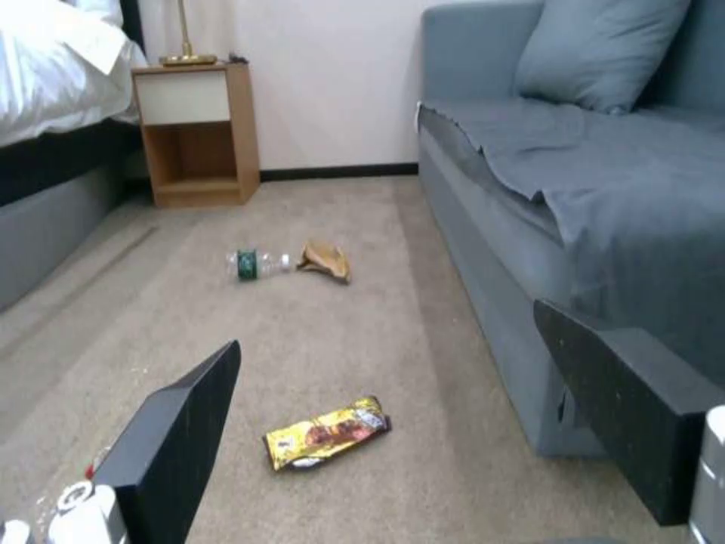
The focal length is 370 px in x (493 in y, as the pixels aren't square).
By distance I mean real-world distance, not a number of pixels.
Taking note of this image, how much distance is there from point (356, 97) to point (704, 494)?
1828 mm

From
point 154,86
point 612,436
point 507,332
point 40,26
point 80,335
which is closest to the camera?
point 612,436

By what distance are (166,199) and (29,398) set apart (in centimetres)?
101.8

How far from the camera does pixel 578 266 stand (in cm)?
39.2

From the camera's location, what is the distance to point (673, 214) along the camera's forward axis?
0.398 metres

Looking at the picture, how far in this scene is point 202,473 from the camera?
9.6cm

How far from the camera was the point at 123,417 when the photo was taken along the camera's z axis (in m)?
0.653

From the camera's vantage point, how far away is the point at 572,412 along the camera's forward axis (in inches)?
17.17

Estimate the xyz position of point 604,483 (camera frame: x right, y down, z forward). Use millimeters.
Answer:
(344, 229, 520)

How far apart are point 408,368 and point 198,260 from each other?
769 mm

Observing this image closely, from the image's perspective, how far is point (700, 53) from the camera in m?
0.949

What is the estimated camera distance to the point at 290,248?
1213 mm

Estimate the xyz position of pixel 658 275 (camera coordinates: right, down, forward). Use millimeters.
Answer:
(317, 6, 393)

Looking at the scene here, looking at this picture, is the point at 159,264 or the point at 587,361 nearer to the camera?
the point at 587,361

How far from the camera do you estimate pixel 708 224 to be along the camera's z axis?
0.392m

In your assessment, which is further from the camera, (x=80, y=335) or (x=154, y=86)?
(x=154, y=86)

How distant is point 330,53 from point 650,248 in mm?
1587

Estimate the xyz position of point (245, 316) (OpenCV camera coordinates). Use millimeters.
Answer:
(-280, 89, 901)

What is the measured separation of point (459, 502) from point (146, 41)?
1.938m

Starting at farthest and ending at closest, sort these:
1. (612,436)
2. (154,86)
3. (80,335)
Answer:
(154,86) → (80,335) → (612,436)

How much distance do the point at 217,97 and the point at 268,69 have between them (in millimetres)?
359

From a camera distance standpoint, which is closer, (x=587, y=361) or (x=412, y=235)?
(x=587, y=361)

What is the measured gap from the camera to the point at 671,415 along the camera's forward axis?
73 millimetres
